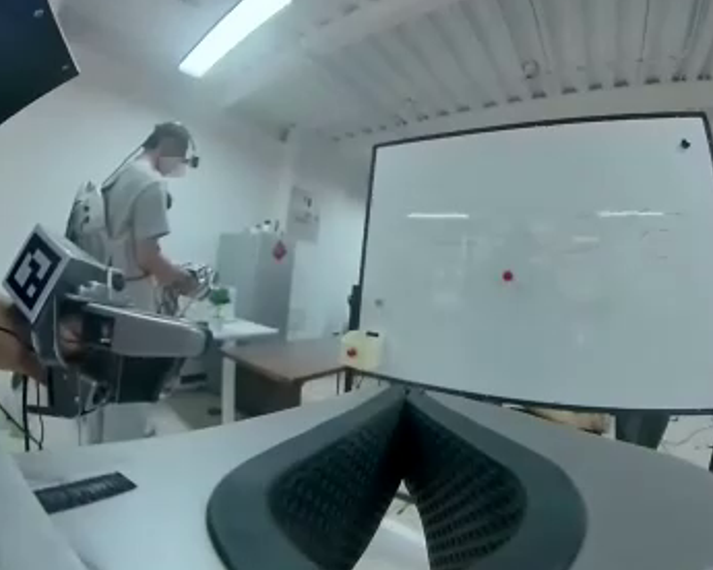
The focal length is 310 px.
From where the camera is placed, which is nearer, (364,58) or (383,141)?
(364,58)

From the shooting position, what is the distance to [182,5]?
193.1 cm

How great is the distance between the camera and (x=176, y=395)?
3.156m

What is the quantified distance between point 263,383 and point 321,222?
8.453 ft

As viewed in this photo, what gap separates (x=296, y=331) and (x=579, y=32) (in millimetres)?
4650

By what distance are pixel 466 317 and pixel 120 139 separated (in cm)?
359.3

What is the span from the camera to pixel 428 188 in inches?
47.33

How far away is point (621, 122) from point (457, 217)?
71.9 cm

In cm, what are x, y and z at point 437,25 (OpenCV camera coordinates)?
(61.2, -212.4, 198.0)

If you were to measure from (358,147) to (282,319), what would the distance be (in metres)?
2.877

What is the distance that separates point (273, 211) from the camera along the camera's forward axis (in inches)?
165.79

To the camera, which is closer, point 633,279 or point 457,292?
point 633,279

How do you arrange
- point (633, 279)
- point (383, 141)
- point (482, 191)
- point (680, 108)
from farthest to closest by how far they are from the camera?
point (383, 141)
point (680, 108)
point (482, 191)
point (633, 279)

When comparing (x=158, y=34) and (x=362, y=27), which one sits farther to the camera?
(x=158, y=34)

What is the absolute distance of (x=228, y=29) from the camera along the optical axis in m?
1.718

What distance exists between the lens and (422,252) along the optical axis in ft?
3.943

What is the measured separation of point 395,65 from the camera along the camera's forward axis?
260.7 centimetres

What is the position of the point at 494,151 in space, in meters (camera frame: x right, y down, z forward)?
(0.527, -0.504, 1.050)

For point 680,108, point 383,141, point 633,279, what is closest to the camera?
point 633,279

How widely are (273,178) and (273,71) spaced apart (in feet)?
5.571

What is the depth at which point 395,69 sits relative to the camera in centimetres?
267.9

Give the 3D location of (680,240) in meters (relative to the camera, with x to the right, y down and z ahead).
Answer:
(1.010, -0.095, 0.673)

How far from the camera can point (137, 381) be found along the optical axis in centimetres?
28.3
